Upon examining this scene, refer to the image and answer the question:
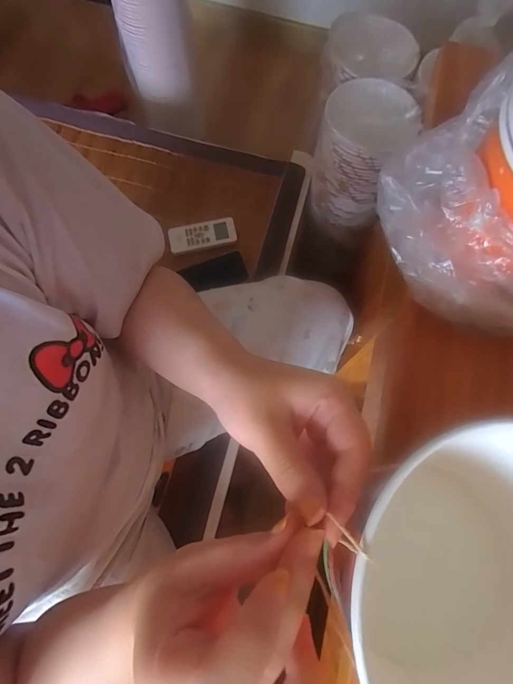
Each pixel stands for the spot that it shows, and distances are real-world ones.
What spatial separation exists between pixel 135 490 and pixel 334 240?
71.9cm

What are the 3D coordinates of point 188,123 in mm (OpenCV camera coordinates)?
(-226, -728, 1239)

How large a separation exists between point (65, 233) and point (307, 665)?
0.276m

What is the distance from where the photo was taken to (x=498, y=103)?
246 mm

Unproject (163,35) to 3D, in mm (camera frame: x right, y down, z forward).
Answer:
(-221, -728, 884)

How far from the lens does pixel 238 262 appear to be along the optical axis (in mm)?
721

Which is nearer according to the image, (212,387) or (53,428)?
(212,387)

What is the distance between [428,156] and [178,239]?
0.518 meters

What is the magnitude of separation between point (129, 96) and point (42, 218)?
5.742 feet

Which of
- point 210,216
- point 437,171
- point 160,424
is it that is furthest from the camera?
point 210,216

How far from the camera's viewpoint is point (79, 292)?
29.4cm

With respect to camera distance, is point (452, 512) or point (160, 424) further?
point (160, 424)

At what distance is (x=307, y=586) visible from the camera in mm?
156

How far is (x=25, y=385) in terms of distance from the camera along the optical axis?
0.256 m

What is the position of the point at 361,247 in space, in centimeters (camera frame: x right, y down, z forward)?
(24.6, -22.2, 87.3)

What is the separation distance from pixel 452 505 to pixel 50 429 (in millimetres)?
308

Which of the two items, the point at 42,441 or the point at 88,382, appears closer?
the point at 42,441

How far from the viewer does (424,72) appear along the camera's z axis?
2.312 ft

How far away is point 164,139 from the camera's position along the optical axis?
2.699ft

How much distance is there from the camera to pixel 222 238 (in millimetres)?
730

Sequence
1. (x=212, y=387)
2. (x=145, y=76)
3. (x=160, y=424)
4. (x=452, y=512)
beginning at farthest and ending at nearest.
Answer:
(x=145, y=76) → (x=160, y=424) → (x=452, y=512) → (x=212, y=387)

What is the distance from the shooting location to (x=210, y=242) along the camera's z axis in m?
0.732

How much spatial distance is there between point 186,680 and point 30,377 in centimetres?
20.7
